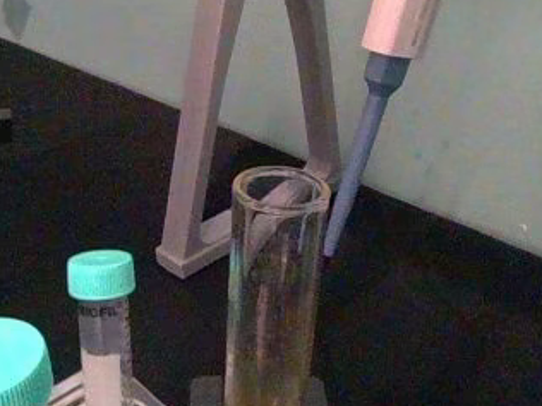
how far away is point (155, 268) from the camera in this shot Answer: 41.9 cm
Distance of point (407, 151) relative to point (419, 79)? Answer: 5.4 cm
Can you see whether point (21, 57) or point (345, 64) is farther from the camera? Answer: point (21, 57)
